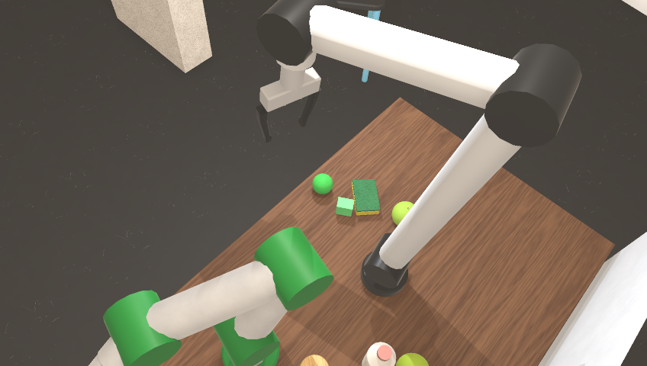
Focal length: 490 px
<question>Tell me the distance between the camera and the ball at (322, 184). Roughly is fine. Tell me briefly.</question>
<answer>Roughly 1.3 m from the viewpoint.</answer>
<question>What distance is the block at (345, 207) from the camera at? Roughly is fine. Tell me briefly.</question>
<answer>I'd say 1.3 m.</answer>
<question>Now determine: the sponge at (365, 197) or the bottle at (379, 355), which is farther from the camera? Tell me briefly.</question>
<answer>Probably the sponge.</answer>
